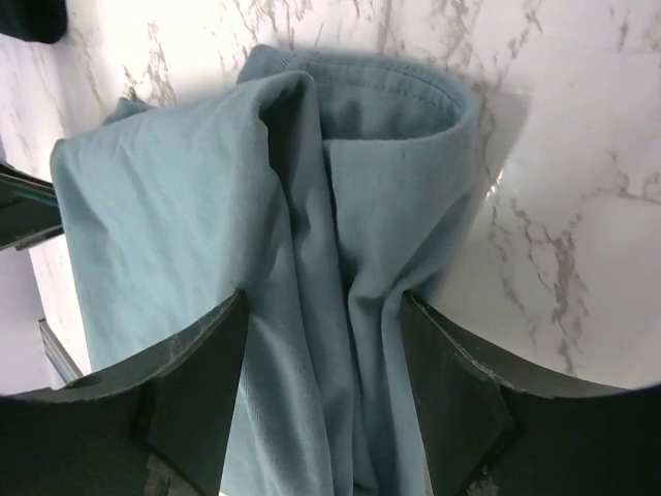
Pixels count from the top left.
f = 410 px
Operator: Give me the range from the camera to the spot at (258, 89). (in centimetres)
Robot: The picture puts the spot at (258, 89) at a depth of 13.8 cm.
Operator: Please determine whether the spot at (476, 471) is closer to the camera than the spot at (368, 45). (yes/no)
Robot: yes
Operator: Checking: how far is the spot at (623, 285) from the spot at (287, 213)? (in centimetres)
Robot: Measured point to point, the spot at (623, 285) and the spot at (287, 213) are 10.4 cm apart.
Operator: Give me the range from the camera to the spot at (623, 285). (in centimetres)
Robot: The distance between the camera and the spot at (623, 285) comes out to 10.5 cm.
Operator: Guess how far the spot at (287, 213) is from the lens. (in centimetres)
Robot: The picture puts the spot at (287, 213) at a depth of 14.7 cm.
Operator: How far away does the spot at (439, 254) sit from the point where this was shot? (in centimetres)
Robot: In camera coordinates, the spot at (439, 254) has a depth of 13.4 cm.
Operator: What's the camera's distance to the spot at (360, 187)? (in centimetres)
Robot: The spot at (360, 187) has a depth from the camera of 13.3 cm.
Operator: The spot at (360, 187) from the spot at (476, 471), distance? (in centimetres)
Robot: The distance separating the spot at (360, 187) and the spot at (476, 471) is roughly 8.6 cm.
